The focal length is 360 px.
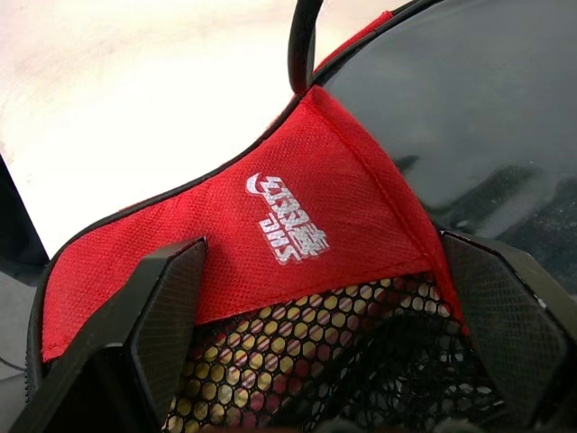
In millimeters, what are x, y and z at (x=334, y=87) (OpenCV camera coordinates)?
(20, -50, 138)

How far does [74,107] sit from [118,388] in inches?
6.96

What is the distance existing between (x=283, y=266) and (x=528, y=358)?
0.06 m

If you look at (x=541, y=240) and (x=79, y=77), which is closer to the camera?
(x=541, y=240)

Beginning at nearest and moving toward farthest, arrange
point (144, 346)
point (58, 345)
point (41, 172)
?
point (144, 346) → point (58, 345) → point (41, 172)

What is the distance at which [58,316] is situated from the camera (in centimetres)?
10.2

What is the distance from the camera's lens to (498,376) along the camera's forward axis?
3.03 inches

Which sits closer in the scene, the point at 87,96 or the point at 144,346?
the point at 144,346

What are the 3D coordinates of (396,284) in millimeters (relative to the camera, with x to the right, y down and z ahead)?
(31, 19, 98)

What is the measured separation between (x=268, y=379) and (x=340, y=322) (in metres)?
0.02

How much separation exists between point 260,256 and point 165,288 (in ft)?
0.12

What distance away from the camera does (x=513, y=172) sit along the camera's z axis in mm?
106

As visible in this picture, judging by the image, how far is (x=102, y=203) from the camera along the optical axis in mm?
147

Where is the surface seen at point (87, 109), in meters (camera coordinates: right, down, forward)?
(-0.104, -0.057, 0.188)

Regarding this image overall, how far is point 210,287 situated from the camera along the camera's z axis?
10.2cm

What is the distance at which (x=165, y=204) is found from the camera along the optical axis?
0.12 meters

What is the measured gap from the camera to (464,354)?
0.09 meters

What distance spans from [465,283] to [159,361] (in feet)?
0.24

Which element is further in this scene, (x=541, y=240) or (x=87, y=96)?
(x=87, y=96)

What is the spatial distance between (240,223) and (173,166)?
0.06 meters

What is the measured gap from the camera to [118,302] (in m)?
0.07

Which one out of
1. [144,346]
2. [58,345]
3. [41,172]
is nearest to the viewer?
[144,346]

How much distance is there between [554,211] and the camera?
0.326 ft
